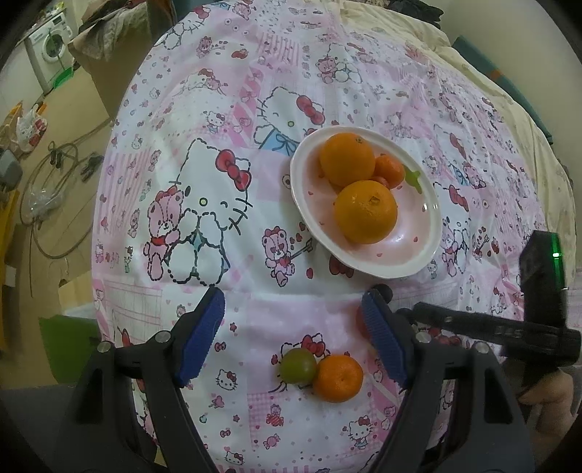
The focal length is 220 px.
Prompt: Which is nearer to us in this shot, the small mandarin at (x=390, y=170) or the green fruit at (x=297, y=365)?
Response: green fruit

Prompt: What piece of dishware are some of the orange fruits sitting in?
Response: Bowl

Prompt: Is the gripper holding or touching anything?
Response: It is closing around a reddish round fruit, which sits between its dark fingers.

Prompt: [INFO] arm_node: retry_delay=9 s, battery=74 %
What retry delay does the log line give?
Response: The retry delay is 9 s.

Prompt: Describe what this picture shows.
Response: A black gripper reaches over a table covered with a Hello Kitty cloth, with a white bowl of orange fruits and several more round fruits lying near the gripper.

